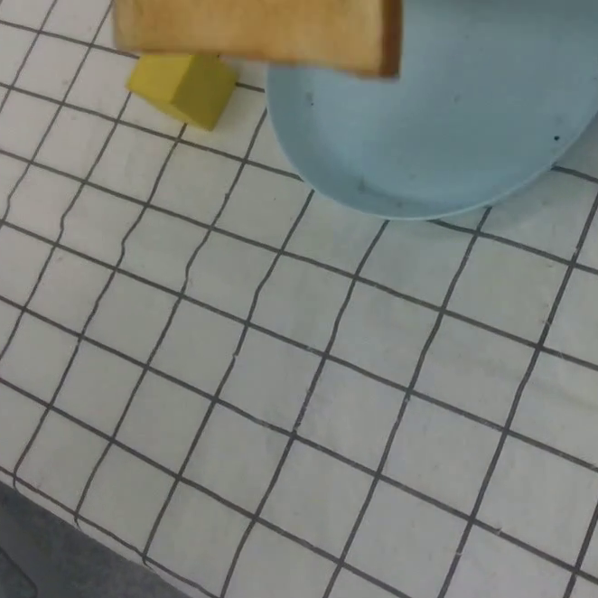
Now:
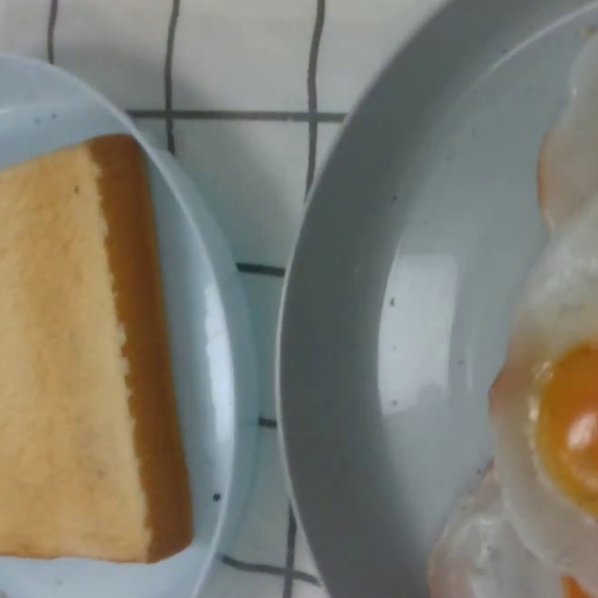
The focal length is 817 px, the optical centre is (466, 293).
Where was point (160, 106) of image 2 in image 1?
out of view
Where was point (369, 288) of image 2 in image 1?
out of view
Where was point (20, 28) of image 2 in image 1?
out of view
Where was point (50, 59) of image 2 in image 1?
out of view
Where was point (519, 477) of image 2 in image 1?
out of view
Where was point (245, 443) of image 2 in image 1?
out of view
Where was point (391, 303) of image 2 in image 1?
out of view
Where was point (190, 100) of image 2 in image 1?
out of view
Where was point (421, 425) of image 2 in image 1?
out of view
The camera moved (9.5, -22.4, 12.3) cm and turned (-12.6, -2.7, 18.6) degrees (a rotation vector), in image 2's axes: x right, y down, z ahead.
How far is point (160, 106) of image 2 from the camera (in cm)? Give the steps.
Same point in image 1: out of view, so can't triangulate
Depth ~ 23.4 cm
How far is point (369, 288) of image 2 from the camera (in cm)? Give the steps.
Same point in image 1: out of view, so can't triangulate
Depth ~ 20.4 cm
